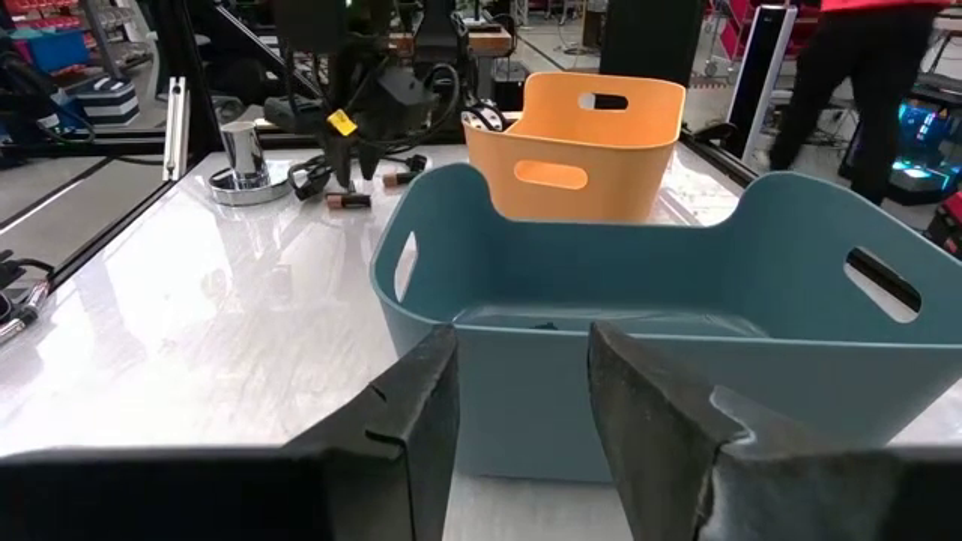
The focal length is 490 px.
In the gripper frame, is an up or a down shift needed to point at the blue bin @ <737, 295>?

Down.

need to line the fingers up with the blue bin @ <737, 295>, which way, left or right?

Right.

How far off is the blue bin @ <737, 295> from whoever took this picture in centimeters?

Approx. 35.6 cm.

